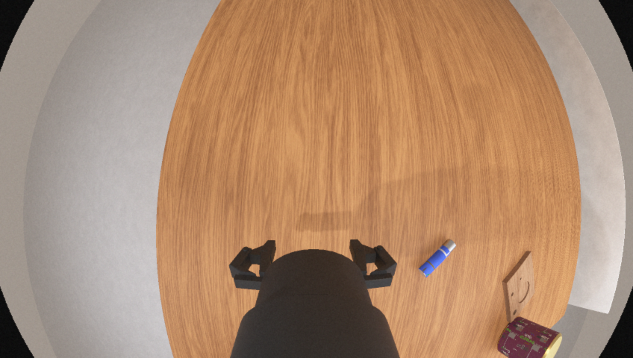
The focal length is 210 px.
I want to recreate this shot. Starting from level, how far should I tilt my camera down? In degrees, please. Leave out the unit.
82
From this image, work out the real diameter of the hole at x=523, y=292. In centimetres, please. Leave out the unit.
3.9
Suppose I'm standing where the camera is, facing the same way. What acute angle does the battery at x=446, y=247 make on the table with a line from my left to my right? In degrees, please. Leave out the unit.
37
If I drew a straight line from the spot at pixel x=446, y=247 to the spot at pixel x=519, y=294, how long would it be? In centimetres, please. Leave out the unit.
22.0
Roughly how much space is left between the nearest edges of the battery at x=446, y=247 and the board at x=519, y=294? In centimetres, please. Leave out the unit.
13.9
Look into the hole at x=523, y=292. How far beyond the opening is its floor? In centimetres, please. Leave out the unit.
0.4
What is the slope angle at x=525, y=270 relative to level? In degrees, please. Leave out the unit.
0
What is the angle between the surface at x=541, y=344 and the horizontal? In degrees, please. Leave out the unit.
90
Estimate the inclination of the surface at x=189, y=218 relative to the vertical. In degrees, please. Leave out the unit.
90
